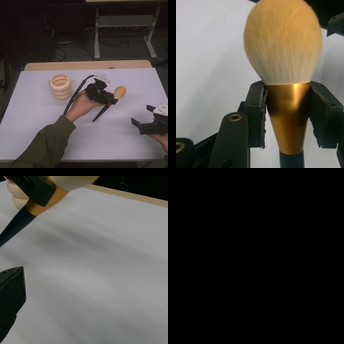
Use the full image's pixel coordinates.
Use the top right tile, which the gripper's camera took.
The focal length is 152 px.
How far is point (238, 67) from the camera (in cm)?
25.3
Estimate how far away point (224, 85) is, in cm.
22.9
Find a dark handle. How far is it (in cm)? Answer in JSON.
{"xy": [291, 159], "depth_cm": 8.5}
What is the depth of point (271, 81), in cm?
8.0
